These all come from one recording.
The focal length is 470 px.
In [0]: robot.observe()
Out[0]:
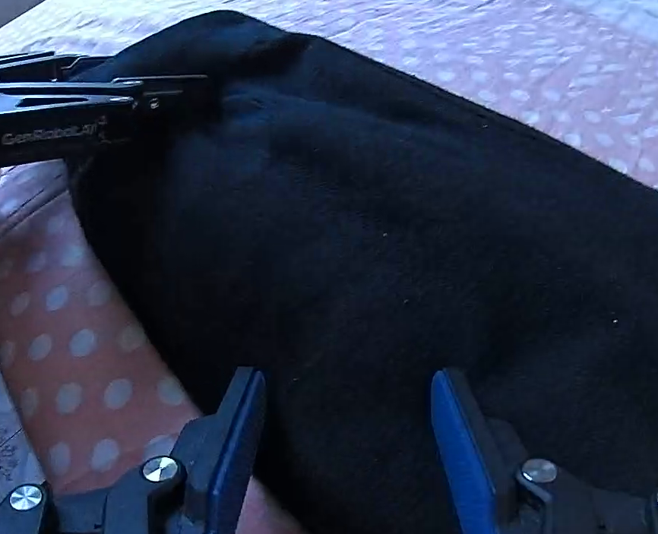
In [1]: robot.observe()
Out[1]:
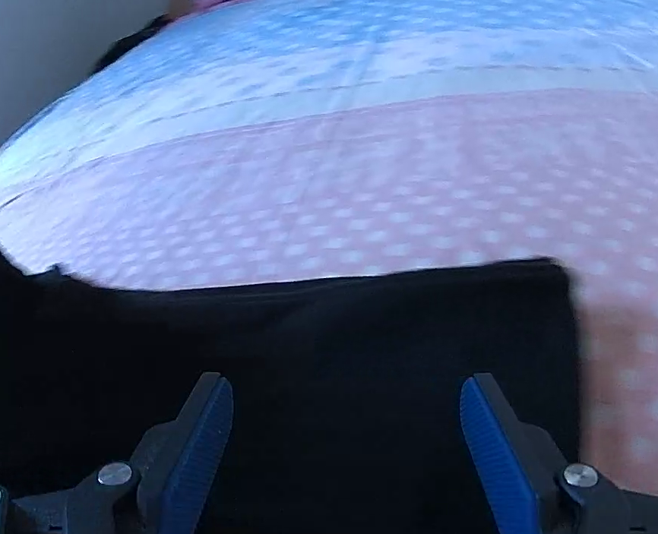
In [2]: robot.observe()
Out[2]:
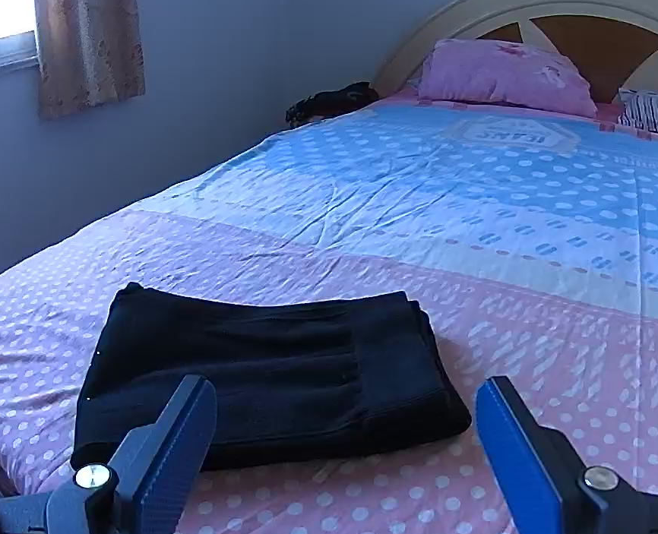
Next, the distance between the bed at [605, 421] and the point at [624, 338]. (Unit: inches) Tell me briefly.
About 4.8 inches.
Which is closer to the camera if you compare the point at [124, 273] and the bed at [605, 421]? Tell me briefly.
The bed at [605, 421] is nearer.
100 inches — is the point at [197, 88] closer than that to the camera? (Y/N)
Y.
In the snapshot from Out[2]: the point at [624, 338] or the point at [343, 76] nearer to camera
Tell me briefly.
The point at [624, 338] is nearer.
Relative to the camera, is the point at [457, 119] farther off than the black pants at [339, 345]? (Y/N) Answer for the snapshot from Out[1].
Y.
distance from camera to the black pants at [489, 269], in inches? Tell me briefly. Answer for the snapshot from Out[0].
It's roughly 5.1 inches from the lens.
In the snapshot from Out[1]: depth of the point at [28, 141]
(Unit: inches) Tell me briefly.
26.4 inches, roughly.
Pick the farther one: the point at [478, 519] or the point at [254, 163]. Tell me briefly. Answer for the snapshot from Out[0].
It's the point at [254, 163].
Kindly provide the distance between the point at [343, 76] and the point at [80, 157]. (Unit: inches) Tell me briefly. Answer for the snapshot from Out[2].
Somewhere around 52.5 inches.
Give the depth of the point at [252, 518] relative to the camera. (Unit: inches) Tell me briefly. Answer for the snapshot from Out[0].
Its depth is about 4.1 inches.
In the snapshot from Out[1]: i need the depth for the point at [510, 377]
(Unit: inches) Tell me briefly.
Roughly 6.2 inches.
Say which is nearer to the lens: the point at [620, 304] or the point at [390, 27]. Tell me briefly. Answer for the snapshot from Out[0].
The point at [620, 304] is in front.
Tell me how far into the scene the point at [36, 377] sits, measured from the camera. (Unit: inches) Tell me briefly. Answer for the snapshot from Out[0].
The camera is 5.0 inches from the point at [36, 377].
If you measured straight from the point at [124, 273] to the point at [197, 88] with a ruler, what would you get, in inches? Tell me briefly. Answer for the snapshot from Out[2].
Close to 59.0 inches.
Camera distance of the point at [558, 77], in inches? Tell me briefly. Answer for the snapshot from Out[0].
Estimated at 8.4 inches.
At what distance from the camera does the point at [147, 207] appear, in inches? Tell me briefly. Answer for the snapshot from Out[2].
It's roughly 27.7 inches from the lens.
